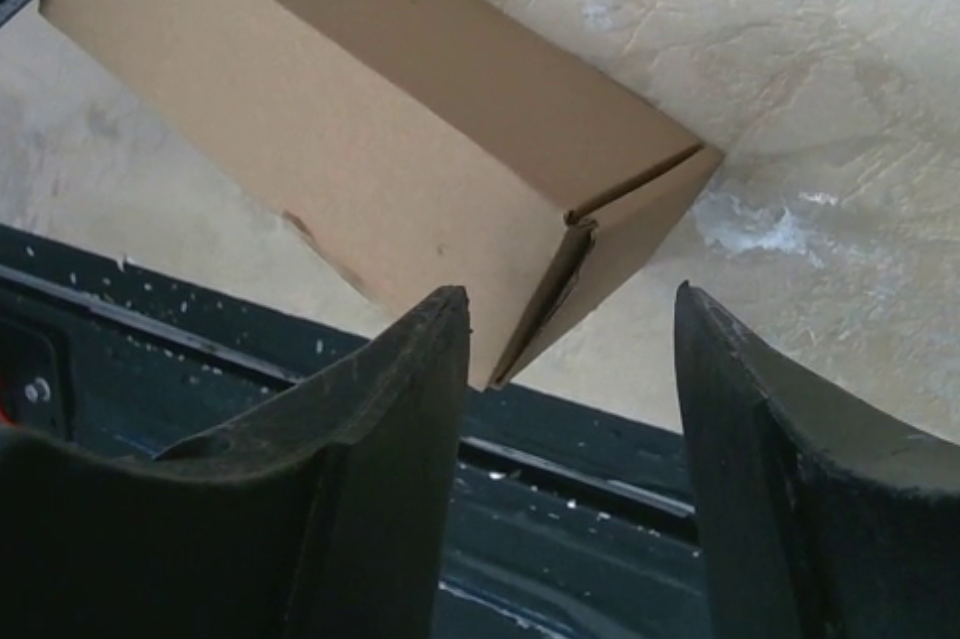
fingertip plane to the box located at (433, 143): 0.04 m
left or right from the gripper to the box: Left
